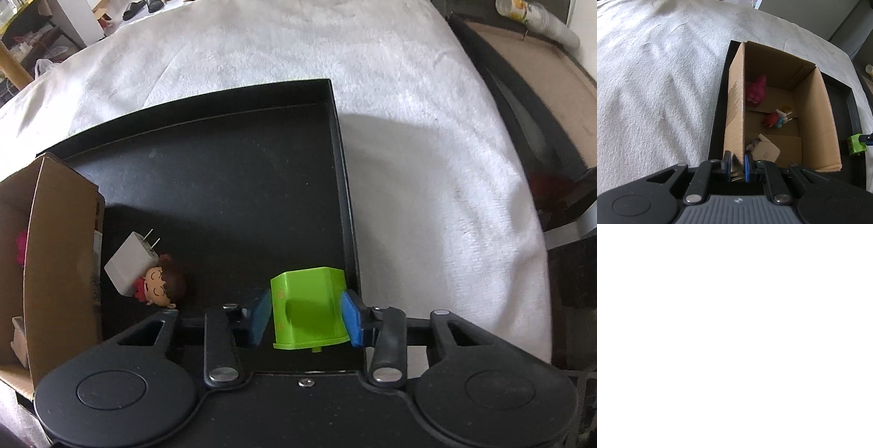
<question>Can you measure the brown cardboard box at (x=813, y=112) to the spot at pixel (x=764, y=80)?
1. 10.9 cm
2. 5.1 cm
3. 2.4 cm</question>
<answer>1.</answer>
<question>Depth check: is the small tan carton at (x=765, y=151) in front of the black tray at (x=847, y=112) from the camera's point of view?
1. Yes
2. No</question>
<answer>1.</answer>
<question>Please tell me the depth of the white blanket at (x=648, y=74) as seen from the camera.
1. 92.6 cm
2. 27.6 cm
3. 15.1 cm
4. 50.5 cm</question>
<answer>2.</answer>
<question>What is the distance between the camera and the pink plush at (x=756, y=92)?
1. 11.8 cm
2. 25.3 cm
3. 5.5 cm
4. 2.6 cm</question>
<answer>2.</answer>
